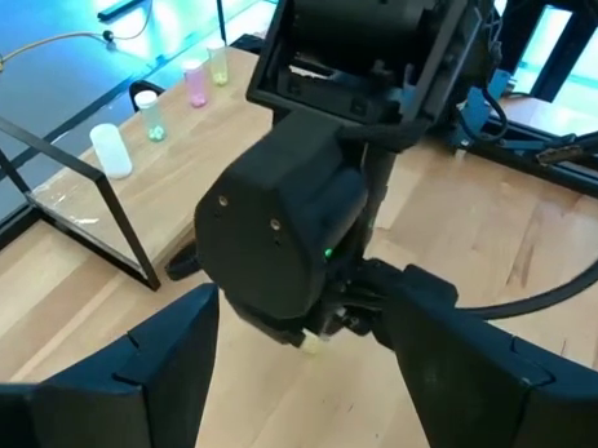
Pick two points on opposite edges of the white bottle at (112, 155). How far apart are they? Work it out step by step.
Actual size ≈ 6.6 cm
Endpoints: (100, 124), (121, 177)
Size in pixels = sqrt((121 - 100)^2 + (177 - 124)^2) = 57 px
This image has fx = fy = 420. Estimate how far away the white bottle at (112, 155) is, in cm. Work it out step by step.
Depth = focal length * actual size / size in pixels = 420 * 6.6 / 57 = 48.6 cm
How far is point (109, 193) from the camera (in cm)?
34.0
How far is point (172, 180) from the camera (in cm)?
51.0
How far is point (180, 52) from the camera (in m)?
2.42
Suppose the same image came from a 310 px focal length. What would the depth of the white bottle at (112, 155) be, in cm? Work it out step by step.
Depth = focal length * actual size / size in pixels = 310 * 6.6 / 57 = 35.9 cm
